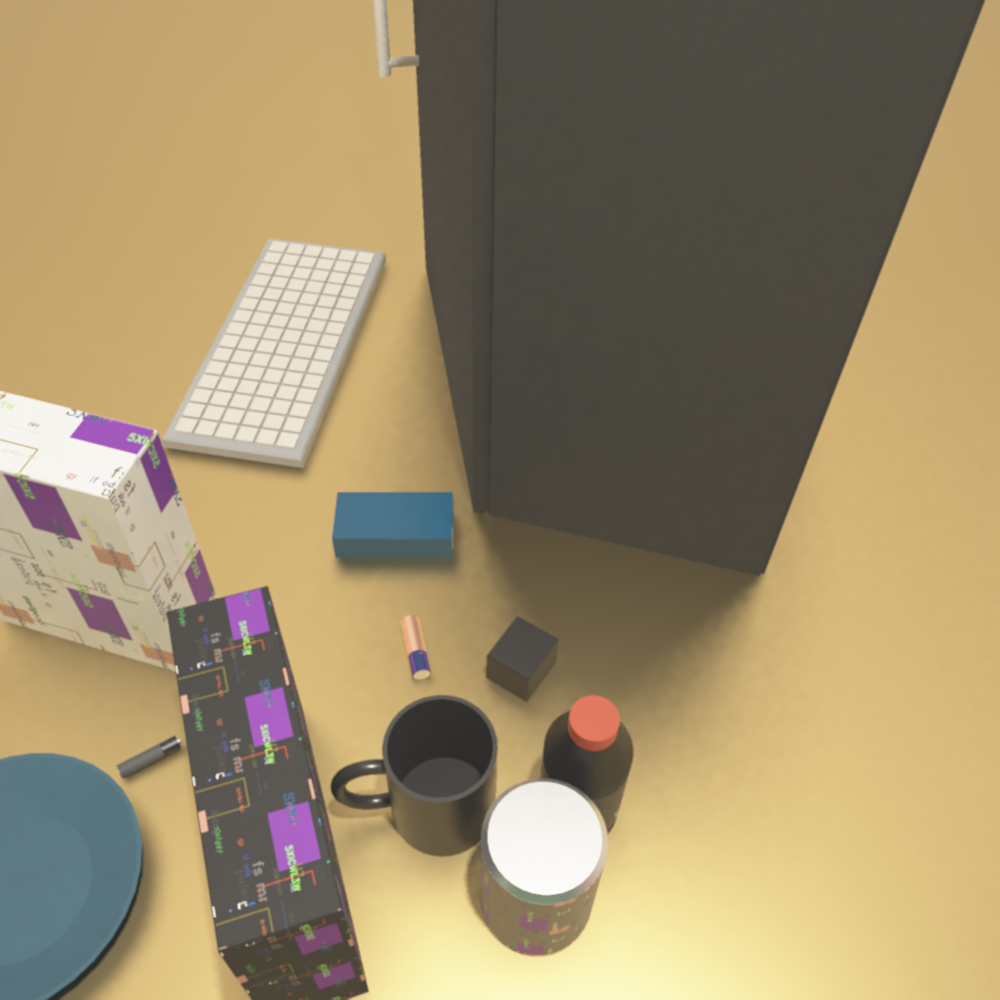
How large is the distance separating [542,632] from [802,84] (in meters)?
0.412

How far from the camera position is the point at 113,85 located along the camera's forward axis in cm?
130.9

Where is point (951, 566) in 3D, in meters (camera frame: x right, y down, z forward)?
(0.379, 0.056, 0.846)

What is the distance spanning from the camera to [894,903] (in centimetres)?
67.0

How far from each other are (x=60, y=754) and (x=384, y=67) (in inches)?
23.98

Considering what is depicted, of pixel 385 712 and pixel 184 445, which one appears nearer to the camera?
pixel 385 712

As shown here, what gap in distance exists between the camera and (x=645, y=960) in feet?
2.116

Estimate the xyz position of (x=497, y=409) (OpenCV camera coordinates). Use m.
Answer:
(-0.002, -0.069, 0.768)

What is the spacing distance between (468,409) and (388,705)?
0.239 meters

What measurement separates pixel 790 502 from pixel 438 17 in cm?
42.9

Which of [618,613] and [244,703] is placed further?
[618,613]

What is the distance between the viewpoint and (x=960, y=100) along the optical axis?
52.10 inches

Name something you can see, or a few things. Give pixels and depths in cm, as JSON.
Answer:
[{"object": "block", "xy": [521, 658], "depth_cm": 74.3}]

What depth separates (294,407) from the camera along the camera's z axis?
36.43 inches

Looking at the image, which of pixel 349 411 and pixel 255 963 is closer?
pixel 255 963

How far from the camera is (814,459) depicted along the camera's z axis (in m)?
0.919

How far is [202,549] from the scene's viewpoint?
2.766ft

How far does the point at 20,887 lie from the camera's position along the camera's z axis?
663mm
